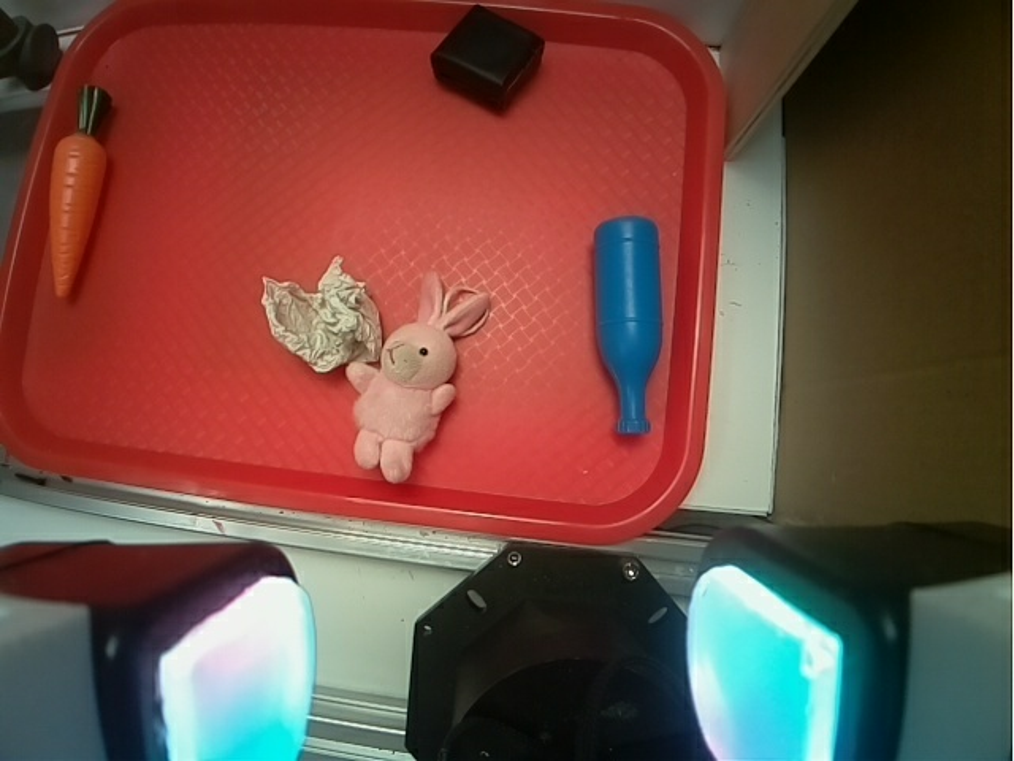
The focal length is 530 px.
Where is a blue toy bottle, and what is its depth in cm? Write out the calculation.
Pixel: (628, 314)
Edge pixels: (628, 216), (628, 435)
Apparent span = 435 - 216 = 219 px
Real span ≈ 11.0 cm
Depth = focal length * real span / apparent span = 530 * 11.0 / 219 = 26.6 cm
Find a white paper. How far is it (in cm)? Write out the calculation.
Pixel: (324, 314)
Edge pixels: (271, 334), (374, 304)
Apparent span = sqrt((374 - 271)^2 + (334 - 304)^2) = 107 px
Real span ≈ 5.2 cm
Depth = focal length * real span / apparent span = 530 * 5.2 / 107 = 25.8 cm
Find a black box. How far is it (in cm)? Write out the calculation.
Pixel: (487, 56)
Edge pixels: (445, 36), (528, 80)
Apparent span = sqrt((528 - 445)^2 + (80 - 36)^2) = 94 px
Real span ≈ 5.2 cm
Depth = focal length * real span / apparent span = 530 * 5.2 / 94 = 29.3 cm
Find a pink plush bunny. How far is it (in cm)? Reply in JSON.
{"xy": [411, 382], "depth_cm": 25.4}
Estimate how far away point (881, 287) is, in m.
0.208
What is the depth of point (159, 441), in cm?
28.8
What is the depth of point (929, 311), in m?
0.181
